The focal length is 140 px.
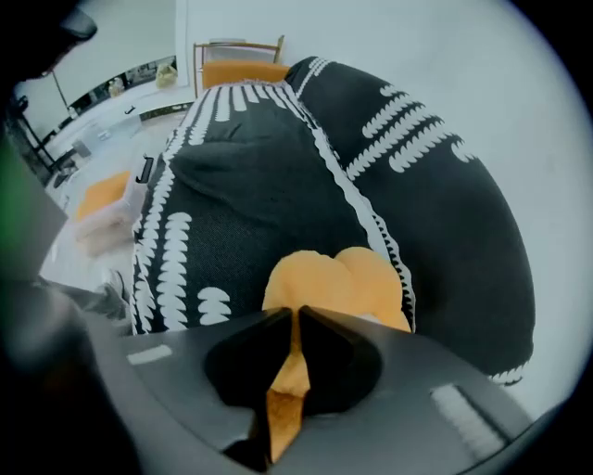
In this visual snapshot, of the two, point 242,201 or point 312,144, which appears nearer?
point 242,201

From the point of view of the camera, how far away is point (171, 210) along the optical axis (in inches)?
8.30

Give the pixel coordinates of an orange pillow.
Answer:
[338, 278]

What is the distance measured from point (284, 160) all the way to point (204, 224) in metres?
0.253

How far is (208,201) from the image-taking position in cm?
23.6

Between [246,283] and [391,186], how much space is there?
0.364 meters

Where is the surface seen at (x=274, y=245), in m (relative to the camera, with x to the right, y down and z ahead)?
(-0.036, 0.014, 0.237)

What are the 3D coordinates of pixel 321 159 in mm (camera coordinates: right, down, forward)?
(82, -250, 411)

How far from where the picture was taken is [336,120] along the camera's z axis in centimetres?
39.7

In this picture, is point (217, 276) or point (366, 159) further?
point (366, 159)

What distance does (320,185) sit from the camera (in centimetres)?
34.0

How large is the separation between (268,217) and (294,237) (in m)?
0.061

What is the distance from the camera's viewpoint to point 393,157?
26.8 centimetres

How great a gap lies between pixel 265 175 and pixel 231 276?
0.223 metres

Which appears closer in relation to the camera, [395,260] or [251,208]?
[251,208]

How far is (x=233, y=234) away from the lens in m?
0.225

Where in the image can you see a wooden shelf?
[236,56]

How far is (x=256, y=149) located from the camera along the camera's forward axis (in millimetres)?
327

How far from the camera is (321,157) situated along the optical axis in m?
0.415
